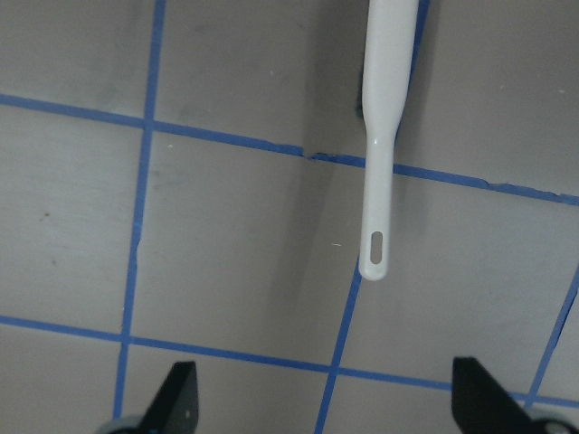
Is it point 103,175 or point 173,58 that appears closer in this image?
point 173,58

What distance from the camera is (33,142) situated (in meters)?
0.41

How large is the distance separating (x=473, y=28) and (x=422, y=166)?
5.37 inches

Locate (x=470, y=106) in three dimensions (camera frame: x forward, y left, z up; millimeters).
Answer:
(410, -172, 106)

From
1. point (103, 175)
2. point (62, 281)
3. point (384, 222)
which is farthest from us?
point (62, 281)

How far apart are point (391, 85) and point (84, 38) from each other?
0.932 ft

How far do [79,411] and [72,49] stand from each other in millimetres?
404

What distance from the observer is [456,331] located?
1.554 feet

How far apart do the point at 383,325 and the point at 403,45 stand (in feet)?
0.96

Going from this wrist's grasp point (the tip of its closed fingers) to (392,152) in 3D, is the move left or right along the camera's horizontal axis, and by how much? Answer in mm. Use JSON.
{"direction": "right", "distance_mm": 73}

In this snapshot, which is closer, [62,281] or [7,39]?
[7,39]

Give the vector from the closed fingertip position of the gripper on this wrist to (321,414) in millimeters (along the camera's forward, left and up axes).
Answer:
(339, -21, -179)

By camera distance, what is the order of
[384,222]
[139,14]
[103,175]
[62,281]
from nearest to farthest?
[384,222]
[139,14]
[103,175]
[62,281]

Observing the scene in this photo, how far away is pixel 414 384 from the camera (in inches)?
19.32

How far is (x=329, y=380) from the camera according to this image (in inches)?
19.16

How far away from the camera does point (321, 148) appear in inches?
16.47

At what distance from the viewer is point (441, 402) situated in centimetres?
49.8

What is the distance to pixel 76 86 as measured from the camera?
0.40m

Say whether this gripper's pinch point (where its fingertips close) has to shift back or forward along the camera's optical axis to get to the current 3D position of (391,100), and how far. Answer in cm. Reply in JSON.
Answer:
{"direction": "forward", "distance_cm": 19.4}

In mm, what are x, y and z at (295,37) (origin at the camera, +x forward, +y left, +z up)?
(391, 0, 165)

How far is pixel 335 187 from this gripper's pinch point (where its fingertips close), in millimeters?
285

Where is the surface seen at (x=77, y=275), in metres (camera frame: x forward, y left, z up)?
(0.447, 0.233, -0.066)

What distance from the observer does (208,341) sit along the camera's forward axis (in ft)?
1.54

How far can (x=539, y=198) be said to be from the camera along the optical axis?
1.429ft

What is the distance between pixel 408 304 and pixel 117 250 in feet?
1.05

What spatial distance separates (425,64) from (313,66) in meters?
0.11

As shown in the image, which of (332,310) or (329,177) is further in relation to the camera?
(332,310)
